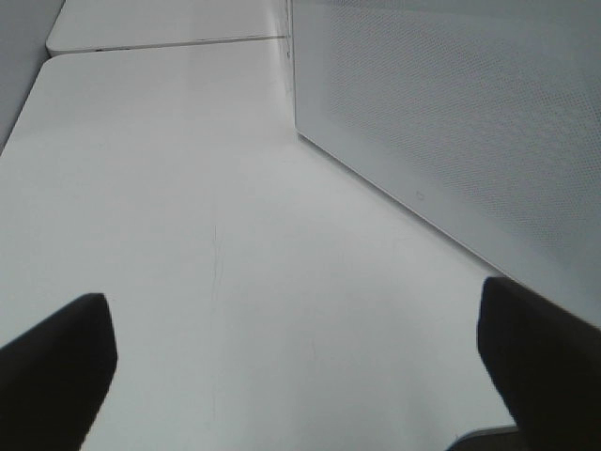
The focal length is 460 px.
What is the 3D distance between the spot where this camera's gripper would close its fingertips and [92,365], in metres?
0.05

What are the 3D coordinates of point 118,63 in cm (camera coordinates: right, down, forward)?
(-25.8, -20.3, 66.8)

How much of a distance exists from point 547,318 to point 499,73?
0.835 feet

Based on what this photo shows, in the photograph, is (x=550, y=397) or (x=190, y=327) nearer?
(x=550, y=397)

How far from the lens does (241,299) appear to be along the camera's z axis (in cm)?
40.8

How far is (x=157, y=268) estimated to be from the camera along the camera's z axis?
1.423 ft

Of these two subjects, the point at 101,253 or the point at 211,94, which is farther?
the point at 211,94

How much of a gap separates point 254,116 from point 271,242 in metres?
0.20

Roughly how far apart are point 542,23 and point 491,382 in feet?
0.83

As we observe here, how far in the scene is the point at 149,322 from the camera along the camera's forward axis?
0.40 meters

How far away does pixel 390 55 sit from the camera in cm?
37.5

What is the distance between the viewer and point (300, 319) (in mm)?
392

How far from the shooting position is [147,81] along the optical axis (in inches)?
25.06

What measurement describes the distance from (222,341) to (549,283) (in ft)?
0.88

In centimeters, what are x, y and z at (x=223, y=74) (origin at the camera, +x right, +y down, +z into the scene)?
(-10.3, -17.9, 63.9)

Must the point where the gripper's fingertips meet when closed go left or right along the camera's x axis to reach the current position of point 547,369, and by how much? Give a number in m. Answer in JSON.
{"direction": "right", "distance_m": 0.050}

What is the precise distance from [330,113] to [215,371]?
27.0cm

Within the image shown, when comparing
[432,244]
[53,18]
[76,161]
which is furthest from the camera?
[53,18]

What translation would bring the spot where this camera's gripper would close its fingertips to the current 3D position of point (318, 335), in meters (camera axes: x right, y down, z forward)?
(0.017, 0.076, 0.262)

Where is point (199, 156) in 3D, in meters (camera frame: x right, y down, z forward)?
(-0.114, -0.056, 0.533)

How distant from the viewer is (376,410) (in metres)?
0.34

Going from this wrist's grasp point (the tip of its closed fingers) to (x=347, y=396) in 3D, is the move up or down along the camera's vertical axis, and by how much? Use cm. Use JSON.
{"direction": "down", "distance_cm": 11.2}

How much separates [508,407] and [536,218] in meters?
0.27

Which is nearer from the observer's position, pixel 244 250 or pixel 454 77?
pixel 454 77

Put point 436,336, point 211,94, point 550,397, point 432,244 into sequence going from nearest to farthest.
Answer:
1. point 550,397
2. point 436,336
3. point 432,244
4. point 211,94

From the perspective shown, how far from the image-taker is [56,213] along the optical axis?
48.4 cm

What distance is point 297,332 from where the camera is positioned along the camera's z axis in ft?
1.26
